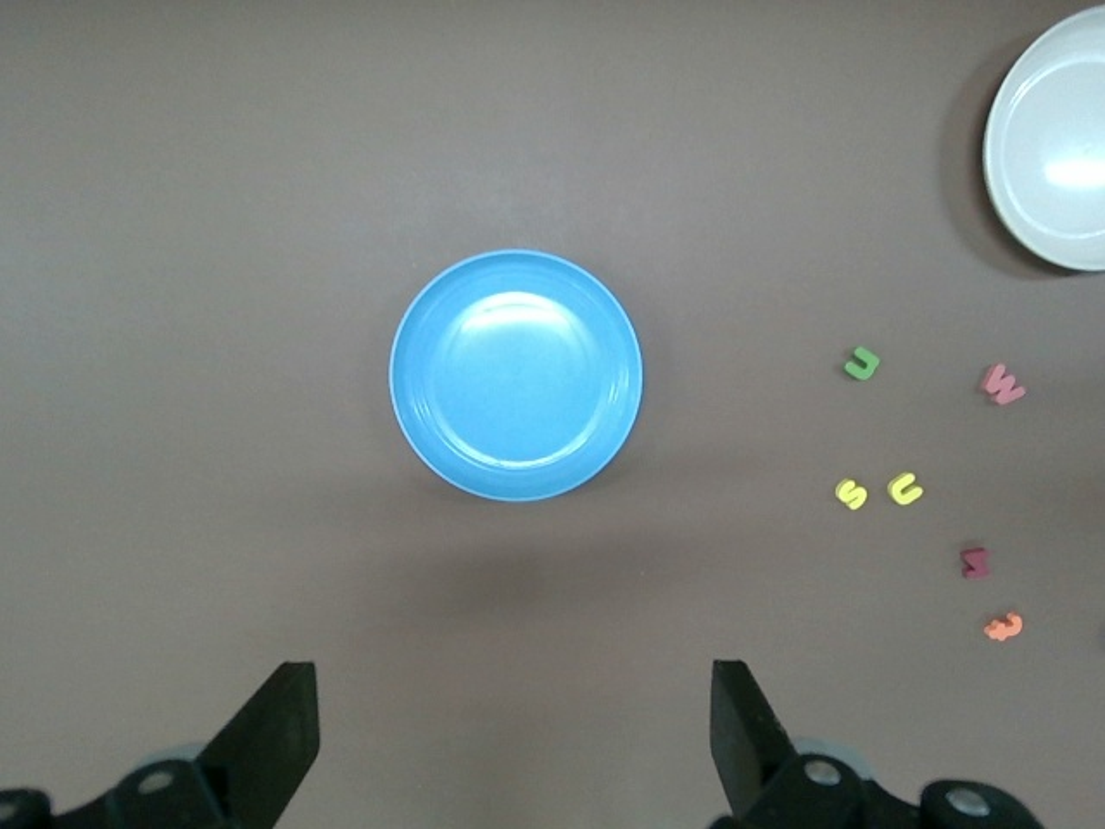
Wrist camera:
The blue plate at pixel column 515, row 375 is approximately 20.0 cm in width.
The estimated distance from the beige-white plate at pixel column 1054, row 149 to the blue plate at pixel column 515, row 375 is 47.4 cm.
